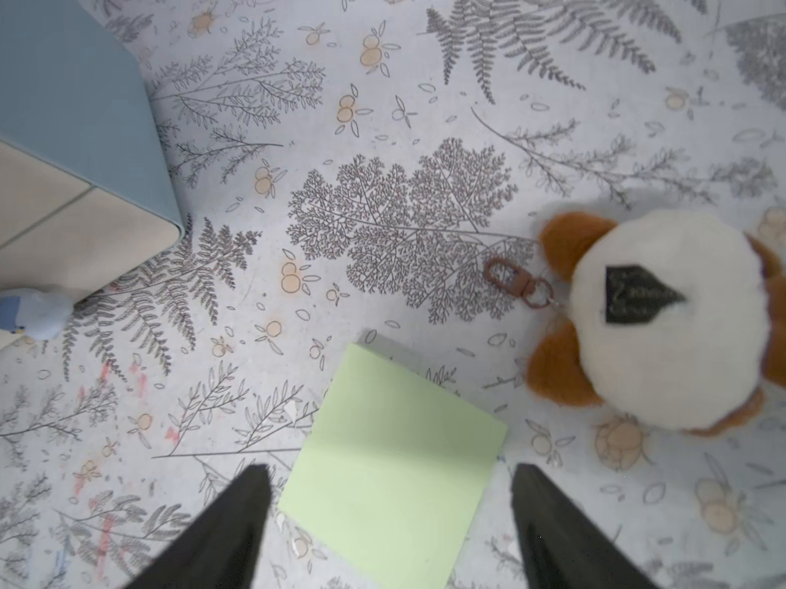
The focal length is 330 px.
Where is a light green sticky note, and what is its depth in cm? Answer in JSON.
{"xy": [396, 459], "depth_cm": 14.8}
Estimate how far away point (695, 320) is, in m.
0.102
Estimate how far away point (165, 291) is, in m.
0.195
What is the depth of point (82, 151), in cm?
14.5
